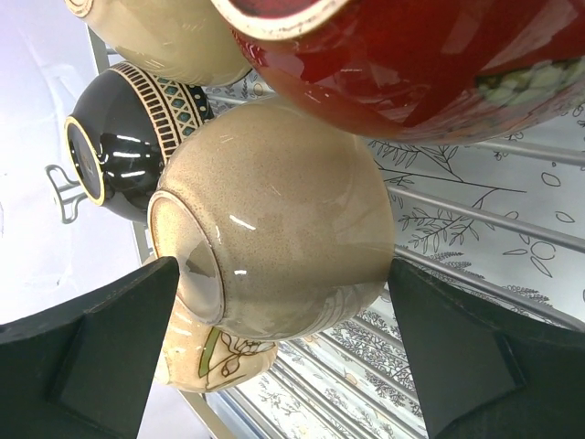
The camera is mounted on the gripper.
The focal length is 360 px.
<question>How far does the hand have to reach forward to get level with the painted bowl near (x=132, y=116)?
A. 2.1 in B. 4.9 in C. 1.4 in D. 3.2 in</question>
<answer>D</answer>
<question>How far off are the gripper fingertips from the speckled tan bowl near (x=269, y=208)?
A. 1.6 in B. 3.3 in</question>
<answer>A</answer>
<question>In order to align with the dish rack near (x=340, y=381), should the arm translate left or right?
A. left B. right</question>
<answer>B</answer>
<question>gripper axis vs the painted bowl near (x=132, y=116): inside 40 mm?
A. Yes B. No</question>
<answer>B</answer>
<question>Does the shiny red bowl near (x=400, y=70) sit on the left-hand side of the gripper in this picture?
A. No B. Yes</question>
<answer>A</answer>
